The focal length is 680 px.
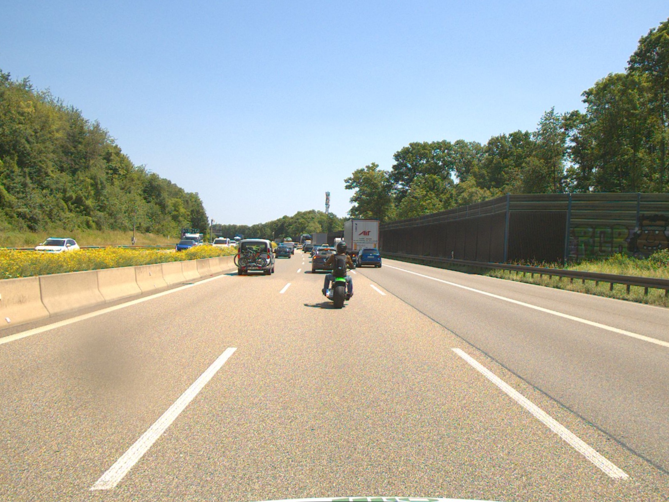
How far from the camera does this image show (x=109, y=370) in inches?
325

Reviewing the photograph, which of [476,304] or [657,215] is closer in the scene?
[476,304]

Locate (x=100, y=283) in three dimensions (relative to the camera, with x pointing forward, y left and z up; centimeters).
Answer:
(1762, 607, -80)

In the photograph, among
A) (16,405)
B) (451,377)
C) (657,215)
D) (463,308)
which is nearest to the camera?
(16,405)

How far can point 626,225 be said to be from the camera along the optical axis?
3772cm

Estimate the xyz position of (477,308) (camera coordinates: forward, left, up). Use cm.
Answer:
(1737, -370, -142)

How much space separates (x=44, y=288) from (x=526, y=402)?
10.9 meters

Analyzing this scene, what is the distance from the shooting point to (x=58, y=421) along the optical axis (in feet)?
19.4

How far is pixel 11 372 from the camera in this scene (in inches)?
321

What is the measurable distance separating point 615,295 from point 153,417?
20.6 m

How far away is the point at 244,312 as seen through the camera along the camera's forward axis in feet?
50.9

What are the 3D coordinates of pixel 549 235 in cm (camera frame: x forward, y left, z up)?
(4071, -1306, 90)

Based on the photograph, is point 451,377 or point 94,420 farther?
point 451,377

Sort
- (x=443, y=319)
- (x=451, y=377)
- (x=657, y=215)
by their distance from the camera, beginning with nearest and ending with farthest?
(x=451, y=377)
(x=443, y=319)
(x=657, y=215)

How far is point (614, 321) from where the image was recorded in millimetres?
14698

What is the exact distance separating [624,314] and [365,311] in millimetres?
6317

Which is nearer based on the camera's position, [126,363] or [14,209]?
[126,363]

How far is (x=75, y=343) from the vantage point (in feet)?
34.4

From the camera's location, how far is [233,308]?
1663 centimetres

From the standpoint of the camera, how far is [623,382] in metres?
7.80

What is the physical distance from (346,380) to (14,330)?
709 centimetres

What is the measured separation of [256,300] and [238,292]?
370 centimetres

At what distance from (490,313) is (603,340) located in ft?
15.4
